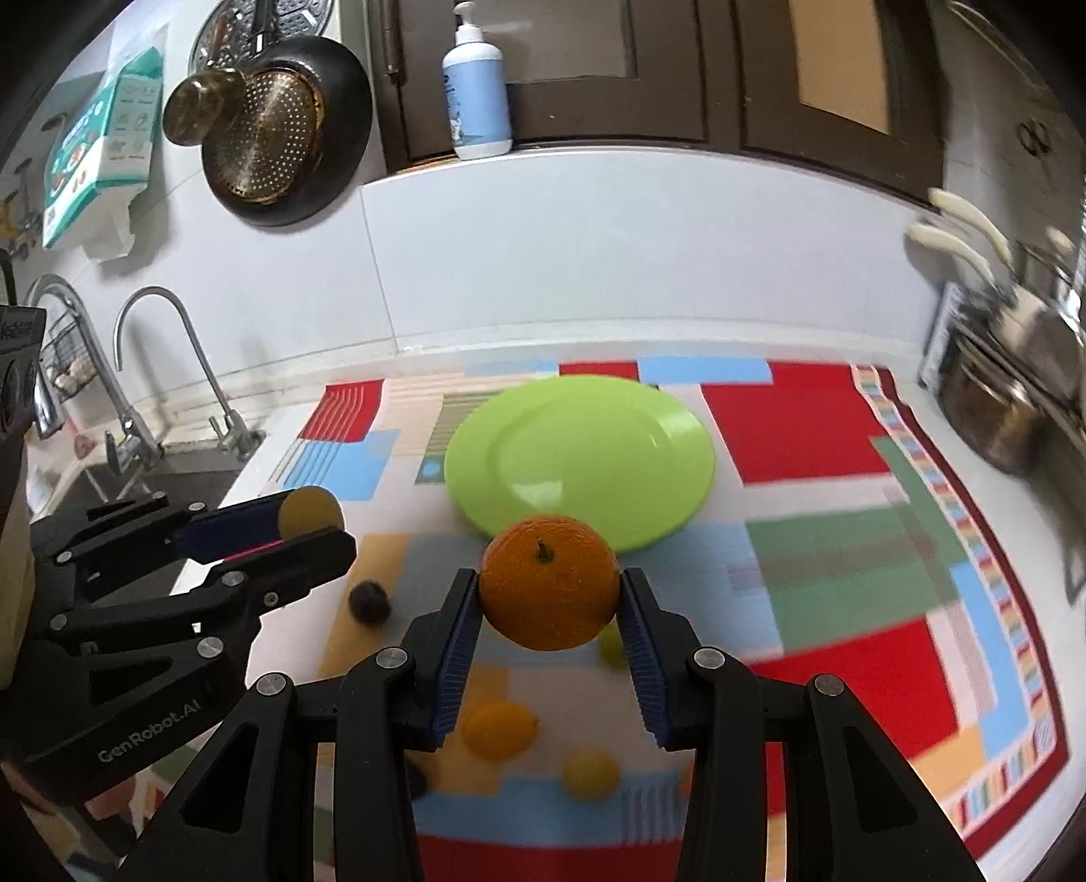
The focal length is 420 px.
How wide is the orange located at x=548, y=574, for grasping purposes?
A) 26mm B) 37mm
B) 37mm
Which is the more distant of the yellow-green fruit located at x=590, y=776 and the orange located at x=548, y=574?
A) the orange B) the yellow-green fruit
B) the yellow-green fruit
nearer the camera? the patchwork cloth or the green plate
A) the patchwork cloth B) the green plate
A) the patchwork cloth
